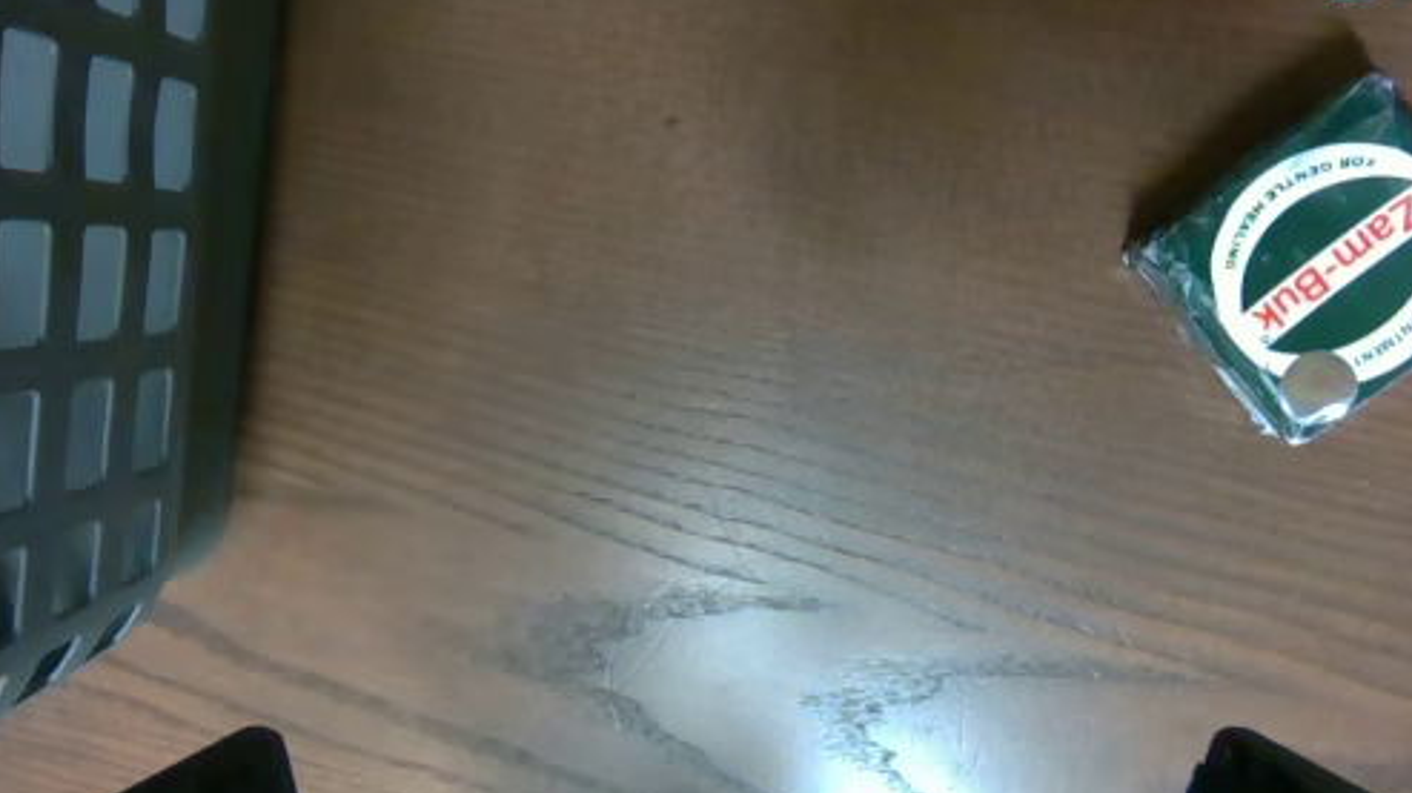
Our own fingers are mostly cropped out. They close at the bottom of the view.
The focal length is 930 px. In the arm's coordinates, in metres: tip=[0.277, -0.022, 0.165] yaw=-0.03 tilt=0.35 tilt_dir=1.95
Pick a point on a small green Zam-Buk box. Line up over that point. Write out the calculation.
Small green Zam-Buk box: pixel (1341, 259)
Spot straight below the gripper: (819, 489)
Offset right in the picture ≈ 0.121 m
Offset up in the picture ≈ 0.064 m
Picture right, in the arm's axes = (cos(yaw), sin(yaw)) = (cos(-0.03), sin(-0.03)) = (1.000, -0.030)
Picture up, in the arm's axes = (-sin(yaw), cos(yaw)) = (0.030, 1.000)
Move = offset right * picture right + offset up * picture up = 0.121 * (1.000, -0.030) + 0.064 * (0.030, 1.000) = (0.123, 0.060) m
Goal = tip + move = (0.277, -0.022) + (0.123, 0.060) = (0.400, 0.038) m
Length of the move = sqrt(0.123^2 + 0.060^2) = 0.137 m
Lined up to begin with (within 0.02 m)? 0.137 >= 0.02, so no
